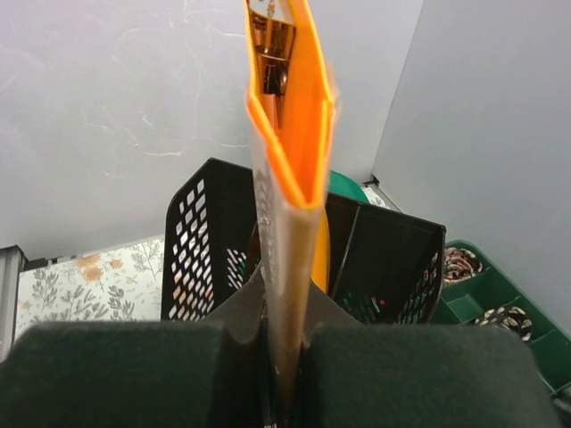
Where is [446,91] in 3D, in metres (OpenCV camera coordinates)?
(0.281, -0.221, 0.607)

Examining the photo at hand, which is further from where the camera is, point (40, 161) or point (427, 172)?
point (427, 172)

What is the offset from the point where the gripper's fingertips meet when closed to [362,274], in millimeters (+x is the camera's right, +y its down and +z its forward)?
(90, 46, 257)

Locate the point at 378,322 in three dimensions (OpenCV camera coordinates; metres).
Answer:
(0.119, 0.134, 0.450)

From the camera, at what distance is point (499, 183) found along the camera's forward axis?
0.559 metres

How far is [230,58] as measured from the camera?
1.741 feet

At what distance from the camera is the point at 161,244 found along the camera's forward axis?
0.636 m

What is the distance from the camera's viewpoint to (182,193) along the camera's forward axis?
334mm

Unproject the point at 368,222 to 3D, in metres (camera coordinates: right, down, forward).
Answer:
(0.084, 0.005, 0.353)

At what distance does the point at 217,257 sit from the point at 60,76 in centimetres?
31.2

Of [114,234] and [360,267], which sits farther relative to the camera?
[114,234]

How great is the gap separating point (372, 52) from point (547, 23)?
0.858 feet

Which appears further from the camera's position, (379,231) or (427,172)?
(427,172)

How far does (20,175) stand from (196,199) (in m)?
0.339

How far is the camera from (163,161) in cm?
60.1

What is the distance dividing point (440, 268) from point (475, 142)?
36.9 centimetres

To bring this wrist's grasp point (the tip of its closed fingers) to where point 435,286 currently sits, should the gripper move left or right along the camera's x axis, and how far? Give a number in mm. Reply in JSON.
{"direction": "right", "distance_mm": 133}

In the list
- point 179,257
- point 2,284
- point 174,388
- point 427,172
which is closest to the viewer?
point 174,388

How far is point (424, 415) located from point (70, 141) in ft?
1.962

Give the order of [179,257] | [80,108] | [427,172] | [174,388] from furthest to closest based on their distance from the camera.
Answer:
[427,172], [80,108], [179,257], [174,388]

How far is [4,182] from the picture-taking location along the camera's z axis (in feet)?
1.676

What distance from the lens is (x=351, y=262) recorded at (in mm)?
399

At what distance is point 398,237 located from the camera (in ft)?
1.156

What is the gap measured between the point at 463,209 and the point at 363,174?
0.277 metres

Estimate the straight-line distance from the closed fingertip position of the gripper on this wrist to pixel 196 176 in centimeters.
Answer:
22.8

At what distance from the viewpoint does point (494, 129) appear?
0.545 meters

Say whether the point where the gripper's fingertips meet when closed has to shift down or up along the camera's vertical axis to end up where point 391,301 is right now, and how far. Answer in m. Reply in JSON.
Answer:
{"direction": "down", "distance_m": 0.080}
